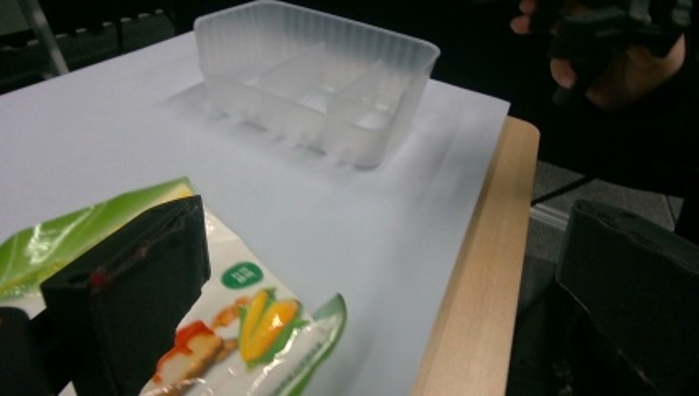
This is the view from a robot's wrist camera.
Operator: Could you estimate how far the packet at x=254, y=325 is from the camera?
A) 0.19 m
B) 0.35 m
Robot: A
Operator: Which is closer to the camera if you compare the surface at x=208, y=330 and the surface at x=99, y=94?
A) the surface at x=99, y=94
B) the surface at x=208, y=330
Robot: B
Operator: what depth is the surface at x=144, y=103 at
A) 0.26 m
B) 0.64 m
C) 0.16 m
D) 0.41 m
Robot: D
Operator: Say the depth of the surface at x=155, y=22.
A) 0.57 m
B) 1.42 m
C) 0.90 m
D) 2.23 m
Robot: D
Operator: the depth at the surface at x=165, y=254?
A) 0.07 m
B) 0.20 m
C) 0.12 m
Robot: A
